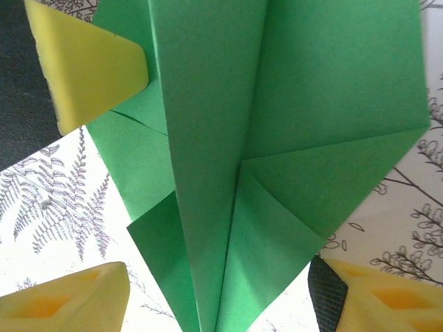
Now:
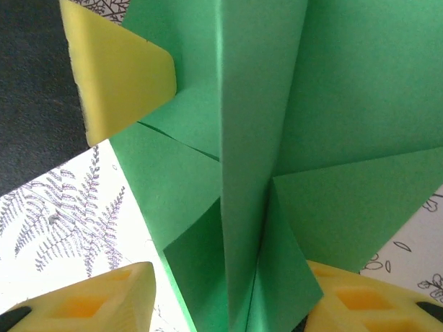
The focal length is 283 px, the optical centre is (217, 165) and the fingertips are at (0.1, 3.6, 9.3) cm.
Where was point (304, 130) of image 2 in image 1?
[268, 117]
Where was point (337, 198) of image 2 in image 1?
[296, 182]
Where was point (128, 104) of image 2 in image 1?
[98, 96]
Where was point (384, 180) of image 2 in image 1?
[339, 165]
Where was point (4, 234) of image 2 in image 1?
[3, 219]
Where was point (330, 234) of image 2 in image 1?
[294, 216]
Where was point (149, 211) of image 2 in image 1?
[128, 194]
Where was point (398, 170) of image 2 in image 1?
[352, 156]
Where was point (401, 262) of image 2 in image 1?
[355, 241]
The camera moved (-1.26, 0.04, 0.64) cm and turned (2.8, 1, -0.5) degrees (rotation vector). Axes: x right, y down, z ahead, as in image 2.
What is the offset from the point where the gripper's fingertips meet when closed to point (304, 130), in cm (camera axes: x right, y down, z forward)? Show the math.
Same point in image 1: (268, 117)
Lens distortion: small
Corrected for the turn = (268, 117) rotated by (-2.8, -1, 0.5) degrees = (263, 132)
Parallax in x = 263 − 304 = -41 px
Pixels from centre = 263 − 217 = 46 px
Depth = (focal length × move right − pixels from centre × move ahead) ÷ parallax = (283 × (-1.26) − 46 × 0.64) ÷ (-41) = (-356.58 − 29.44) ÷ (-41) = -386.02 ÷ (-41) = 9.4 cm
Right of the camera = (x − centre x) × depth ÷ focal length = (304 − 217) × 9.4 ÷ 283 = 2.9 cm
Down from the camera = (y − centre y) × depth ÷ focal length = (130 − 165) × 9.4 ÷ 283 = -1.2 cm
Offset = (right, down, depth) − fingertips = (2.9, -1.2, 9.4) − (0.1, 3.6, 9.3) = (2.8, -4.8, 0.1) cm
Would closing now pinch that exact spot? no
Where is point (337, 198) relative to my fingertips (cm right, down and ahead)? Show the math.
Same point in image 1: (296, 182)
Lens distortion: small
Corrected for the turn = (296, 182) rotated by (-2.8, -1, 0.5) degrees = (291, 196)
Parallax in x = 291 − 337 = -46 px
Pixels from centre = 291 − 217 = 74 px
Depth = (focal length × move right − pixels from centre × move ahead) ÷ parallax = (283 × (-1.26) − 74 × 0.64) ÷ (-46) = (-356.58 − 47.36) ÷ (-46) = -403.94 ÷ (-46) = 8.8 cm
Right of the camera = (x − centre x) × depth ÷ focal length = (337 − 217) × 8.8 ÷ 283 = 3.7 cm
Down from the camera = (y − centre y) × depth ÷ focal length = (198 − 165) × 8.8 ÷ 283 = 1.0 cm
Offset = (right, down, depth) − fingertips = (3.7, 1.0, 8.8) − (0.1, 3.6, 9.3) = (3.6, -2.6, -0.5) cm
Would closing now pinch that exact spot? no
